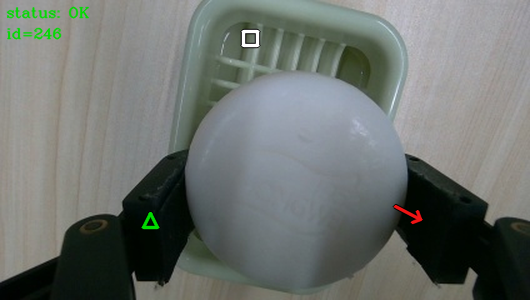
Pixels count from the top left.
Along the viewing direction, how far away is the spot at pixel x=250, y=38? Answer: about 119 mm
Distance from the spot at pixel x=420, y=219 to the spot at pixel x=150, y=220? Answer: about 74 mm
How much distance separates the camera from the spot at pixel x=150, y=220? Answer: about 66 mm
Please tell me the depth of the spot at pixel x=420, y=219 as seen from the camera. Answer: about 78 mm
